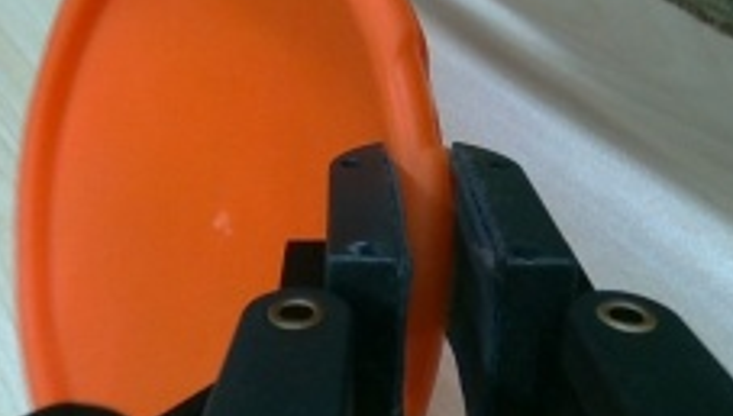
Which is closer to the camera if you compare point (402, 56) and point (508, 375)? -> point (508, 375)
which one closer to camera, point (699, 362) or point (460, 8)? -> point (699, 362)
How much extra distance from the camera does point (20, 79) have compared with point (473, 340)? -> 15.8 cm
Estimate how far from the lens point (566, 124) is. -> 18.5 cm
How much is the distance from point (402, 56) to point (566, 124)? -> 9.8 cm
